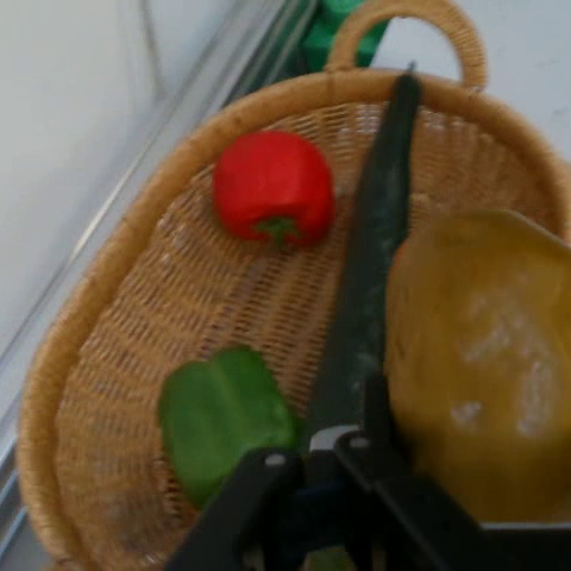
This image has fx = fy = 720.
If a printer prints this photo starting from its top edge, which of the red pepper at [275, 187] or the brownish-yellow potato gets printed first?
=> The red pepper
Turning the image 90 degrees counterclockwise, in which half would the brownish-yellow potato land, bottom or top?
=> Top
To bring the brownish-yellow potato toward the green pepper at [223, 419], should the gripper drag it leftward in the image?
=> Yes
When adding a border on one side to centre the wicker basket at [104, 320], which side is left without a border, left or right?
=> Right
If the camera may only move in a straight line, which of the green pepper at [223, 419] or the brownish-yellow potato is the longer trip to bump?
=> The green pepper
